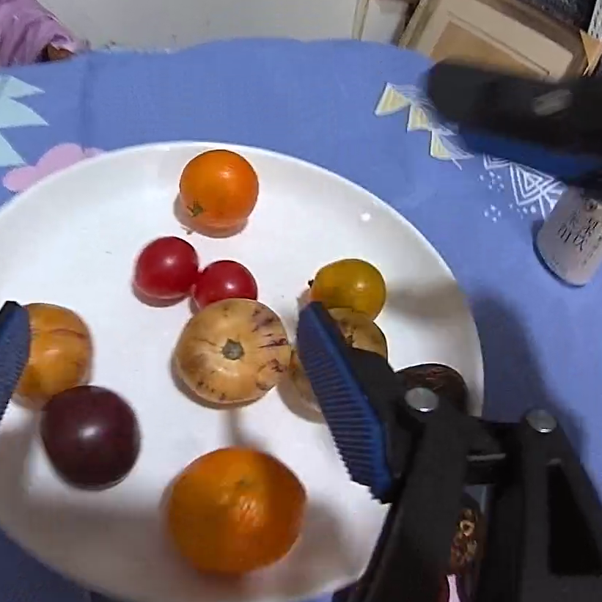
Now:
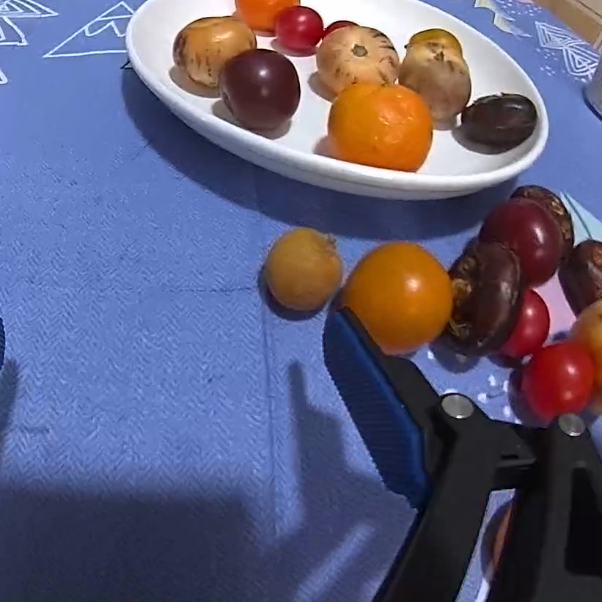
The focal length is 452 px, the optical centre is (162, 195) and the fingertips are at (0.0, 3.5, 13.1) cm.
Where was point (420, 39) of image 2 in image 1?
[325, 294]
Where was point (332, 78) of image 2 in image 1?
[195, 387]
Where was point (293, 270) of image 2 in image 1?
out of view
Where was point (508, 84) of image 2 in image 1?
[441, 323]
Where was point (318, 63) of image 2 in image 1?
[180, 357]
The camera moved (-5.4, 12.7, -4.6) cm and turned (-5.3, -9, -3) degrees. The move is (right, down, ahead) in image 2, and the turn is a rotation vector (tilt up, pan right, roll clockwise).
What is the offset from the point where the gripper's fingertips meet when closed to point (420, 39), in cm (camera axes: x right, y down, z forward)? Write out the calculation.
Match in image 1: (325, 294)
Lens distortion: too large to triangulate
Depth by eye ≈ 23.7 cm
Right of the camera ≈ 16.1 cm
Down from the camera ≈ -9.7 cm
Offset = (right, down, depth) − fingertips = (16.1, -9.7, 23.7) − (0.0, 3.5, 13.1) = (16.1, -13.2, 10.6) cm
Would the fingertips close on that exact spot? no
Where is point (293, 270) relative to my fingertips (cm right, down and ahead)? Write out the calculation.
Match in image 1: out of view, so can't triangulate
Depth by eye ≈ 14.4 cm
Right of the camera ≈ 4.3 cm
Down from the camera ≈ 2.5 cm
Offset = (right, down, depth) − fingertips = (4.3, 2.5, 14.4) − (0.0, 3.5, 13.1) = (4.3, -1.0, 1.3) cm
Would the fingertips close on that exact spot? no
